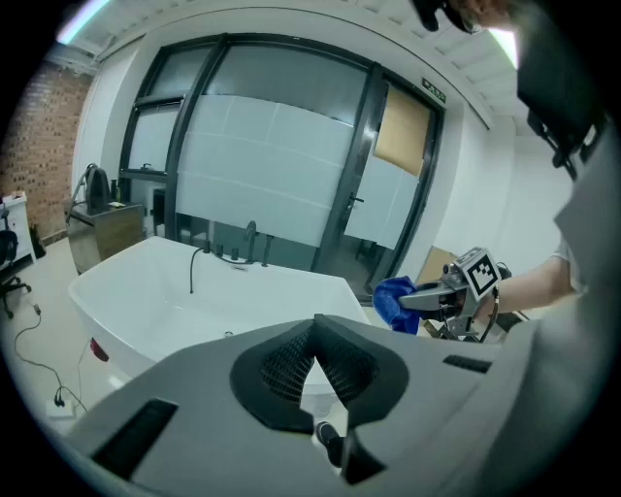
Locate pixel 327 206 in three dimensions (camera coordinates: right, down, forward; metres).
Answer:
(0.145, -0.329, 1.209)

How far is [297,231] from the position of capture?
1248mm

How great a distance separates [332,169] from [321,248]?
687 mm

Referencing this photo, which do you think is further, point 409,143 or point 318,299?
point 409,143

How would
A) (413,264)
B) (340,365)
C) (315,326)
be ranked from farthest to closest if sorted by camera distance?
(413,264) > (315,326) > (340,365)

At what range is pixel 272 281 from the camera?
32.37 inches

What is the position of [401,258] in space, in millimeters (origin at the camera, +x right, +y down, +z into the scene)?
(976, 146, 1423)

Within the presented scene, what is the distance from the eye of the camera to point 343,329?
0.083 metres

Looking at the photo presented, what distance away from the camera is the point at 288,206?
1.166 meters

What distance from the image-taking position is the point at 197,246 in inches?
47.34

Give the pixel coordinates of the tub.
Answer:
[146, 290]

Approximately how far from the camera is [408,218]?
4.360ft

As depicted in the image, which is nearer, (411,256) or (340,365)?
(340,365)

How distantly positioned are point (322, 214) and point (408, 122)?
49.33 inches

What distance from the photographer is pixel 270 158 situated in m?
1.023

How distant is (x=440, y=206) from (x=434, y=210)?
0.069 m

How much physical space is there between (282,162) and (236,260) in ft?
2.647

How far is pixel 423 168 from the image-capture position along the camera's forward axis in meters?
1.165
